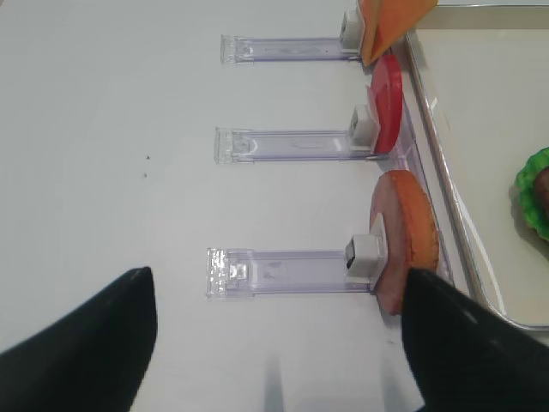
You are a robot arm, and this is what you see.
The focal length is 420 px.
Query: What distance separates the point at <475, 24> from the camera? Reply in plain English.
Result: Estimated at 47.7 cm.
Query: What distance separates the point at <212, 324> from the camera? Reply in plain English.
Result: Estimated at 31.1 cm.
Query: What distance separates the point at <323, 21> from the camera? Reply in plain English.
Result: Estimated at 51.0 cm.
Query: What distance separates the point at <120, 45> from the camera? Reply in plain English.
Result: Estimated at 48.9 cm.
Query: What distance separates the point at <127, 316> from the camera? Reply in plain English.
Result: Estimated at 10.6 cm.
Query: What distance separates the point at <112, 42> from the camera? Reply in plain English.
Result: Estimated at 49.3 cm.
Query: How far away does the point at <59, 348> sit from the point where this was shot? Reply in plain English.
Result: Approximately 7.7 cm.
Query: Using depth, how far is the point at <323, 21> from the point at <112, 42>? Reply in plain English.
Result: Close to 25.0 cm.
